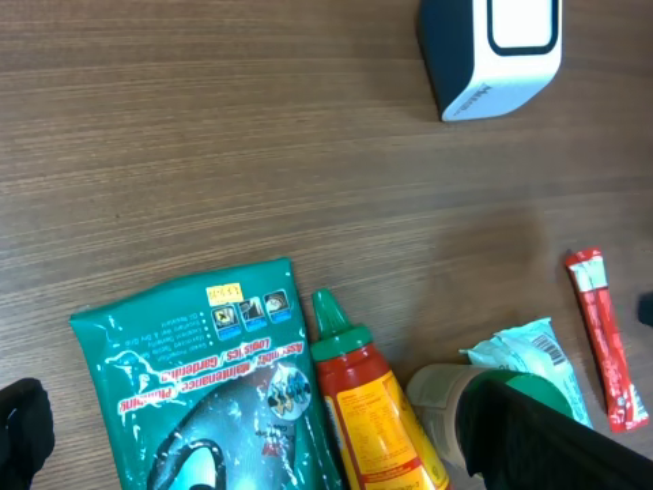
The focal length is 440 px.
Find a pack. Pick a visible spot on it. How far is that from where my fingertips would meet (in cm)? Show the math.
Where the fingertips would meet: pixel (258, 402), depth ≈ 9.5 cm
Pack: pixel (196, 349), depth ≈ 26.2 cm
Ahead = object depth - fingertip depth = 26.2 - 9.5 = 16.7 cm
Right of the fingertips ≈ -3.8 cm
Down from the fingertips ≈ 2.7 cm
Total distance = √(ahead² + right² + down²) = √(16.7² + (-3.8)² + 2.7²) = 17.3 cm
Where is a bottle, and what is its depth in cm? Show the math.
Location: (387, 449)
Edges: (330, 417), (396, 382)
Size in pixels = √((396 - 330)² + (417 - 382)²) = 75 px
Physical size ≈ 4.6 cm
Distance from the camera = focal length × physical size / size in pixels = 440 × 4.6 / 75 = 27.0 cm
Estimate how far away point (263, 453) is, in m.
0.265
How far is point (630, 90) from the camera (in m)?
0.456
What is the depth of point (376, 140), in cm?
35.2
